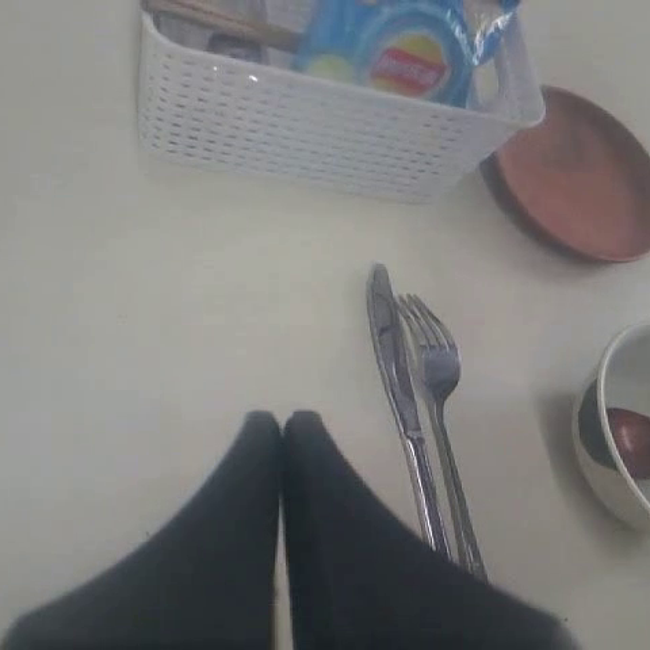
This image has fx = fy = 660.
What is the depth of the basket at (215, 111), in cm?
36.2
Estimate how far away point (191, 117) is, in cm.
35.2
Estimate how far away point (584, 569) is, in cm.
35.7
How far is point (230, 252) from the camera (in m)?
0.38
